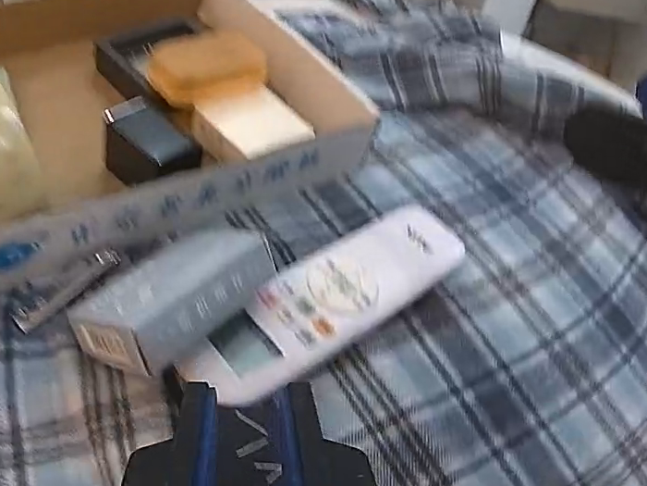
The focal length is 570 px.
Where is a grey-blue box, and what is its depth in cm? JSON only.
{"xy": [169, 308], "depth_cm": 17.9}
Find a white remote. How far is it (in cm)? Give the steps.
Position in the image: (340, 299)
Endpoints: (292, 265), (348, 347)
Size in the image = √((348 − 292)² + (347 − 265)²) = 99 px
Real size ≈ 4.0 cm
Depth = focal length × real size ÷ size in the image = 570 × 4.0 ÷ 99 = 23.0 cm
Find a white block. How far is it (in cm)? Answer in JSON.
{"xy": [252, 123], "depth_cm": 28.3}
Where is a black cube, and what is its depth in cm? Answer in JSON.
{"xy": [146, 146], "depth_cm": 24.5}
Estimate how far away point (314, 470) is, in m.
0.090
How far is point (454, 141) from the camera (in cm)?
34.2
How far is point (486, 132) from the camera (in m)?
0.353
